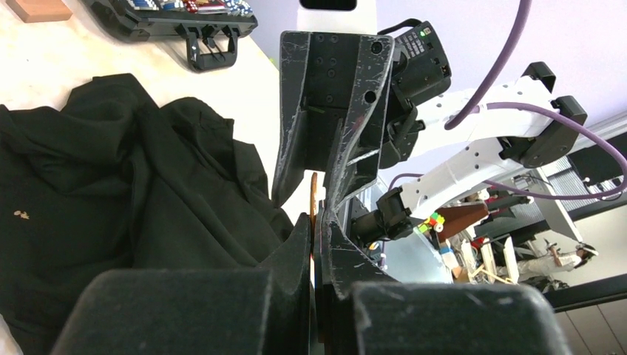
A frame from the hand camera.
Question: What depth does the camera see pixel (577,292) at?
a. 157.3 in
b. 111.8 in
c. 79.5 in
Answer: b

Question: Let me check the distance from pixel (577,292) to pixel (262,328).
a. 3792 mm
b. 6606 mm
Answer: a

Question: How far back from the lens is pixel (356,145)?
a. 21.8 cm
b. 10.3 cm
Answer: a

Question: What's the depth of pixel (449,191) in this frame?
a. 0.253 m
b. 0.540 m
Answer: b

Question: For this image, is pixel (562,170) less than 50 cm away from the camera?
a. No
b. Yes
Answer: a

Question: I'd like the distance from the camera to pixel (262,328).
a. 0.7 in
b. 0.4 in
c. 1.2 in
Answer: c

